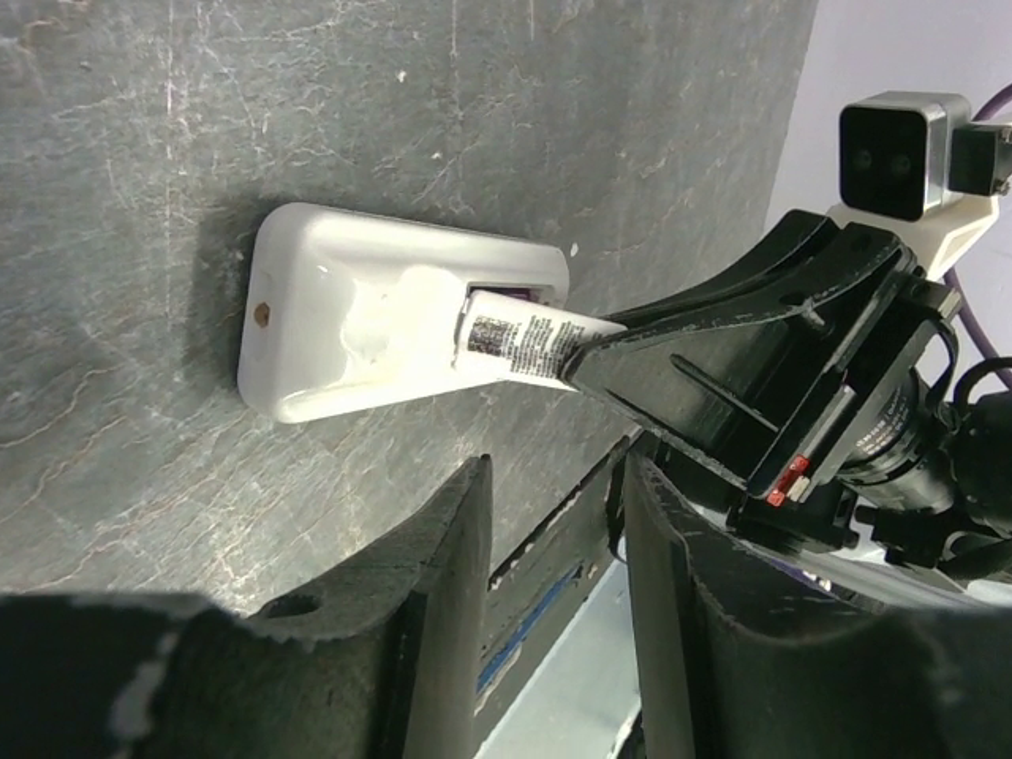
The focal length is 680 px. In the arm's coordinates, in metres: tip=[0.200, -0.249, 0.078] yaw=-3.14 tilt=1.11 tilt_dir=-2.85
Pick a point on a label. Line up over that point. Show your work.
Label: at (521, 336)
Spot straight below the gripper: (368, 402)
Offset right in the picture ≈ 0.048 m
Offset up in the picture ≈ -0.002 m
Picture right, in the arm's axes = (cos(yaw), sin(yaw)) = (cos(-3.14), sin(-3.14)) = (-1.000, -0.002)
Picture up, in the arm's axes = (-sin(yaw), cos(yaw)) = (0.002, -1.000)
Move = offset right × picture right + offset up × picture up = 0.048 × (-1.000, -0.002) + (-0.002) × (0.002, -1.000) = (-0.048, 0.002) m
Goal = tip + move = (0.200, -0.249) + (-0.048, 0.002) = (0.152, -0.247) m
Distance to move = √((-0.048)² + 0.002²) = 0.048 m
Already lined up (within 0.02 m)? 0.048 ≥ 0.02, so no
